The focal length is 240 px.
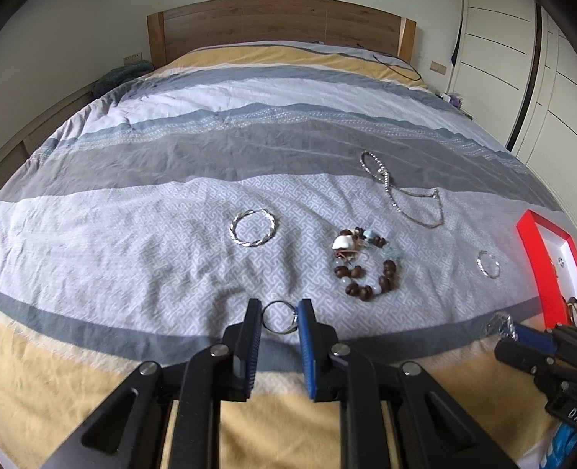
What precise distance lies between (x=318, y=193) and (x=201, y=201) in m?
0.118

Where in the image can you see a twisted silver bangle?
[252,229]

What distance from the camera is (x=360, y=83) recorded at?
0.718m

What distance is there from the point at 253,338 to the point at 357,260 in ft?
0.396

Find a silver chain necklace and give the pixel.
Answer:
[402,192]

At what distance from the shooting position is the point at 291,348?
13.7 centimetres

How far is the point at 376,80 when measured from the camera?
2.787 feet

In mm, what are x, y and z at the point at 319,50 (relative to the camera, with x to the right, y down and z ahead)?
(179, -1010, 991)

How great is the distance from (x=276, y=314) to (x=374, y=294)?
0.073 m

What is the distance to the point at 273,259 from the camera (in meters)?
0.180

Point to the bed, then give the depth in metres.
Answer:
[169, 223], 0.200 metres

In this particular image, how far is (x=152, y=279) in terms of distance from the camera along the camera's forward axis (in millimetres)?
159

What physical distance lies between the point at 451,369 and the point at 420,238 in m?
0.129

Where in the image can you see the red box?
(543, 265)

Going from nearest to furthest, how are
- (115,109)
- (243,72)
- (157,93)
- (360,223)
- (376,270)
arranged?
(376,270) → (360,223) → (115,109) → (157,93) → (243,72)

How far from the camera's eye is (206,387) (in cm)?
5.7

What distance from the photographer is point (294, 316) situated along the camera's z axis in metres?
0.152

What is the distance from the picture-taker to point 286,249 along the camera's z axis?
187 mm

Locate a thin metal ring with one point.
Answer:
[280,318]

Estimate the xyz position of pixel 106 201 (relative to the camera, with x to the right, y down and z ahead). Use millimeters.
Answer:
(-220, -43, 221)

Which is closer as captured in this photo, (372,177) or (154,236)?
(154,236)
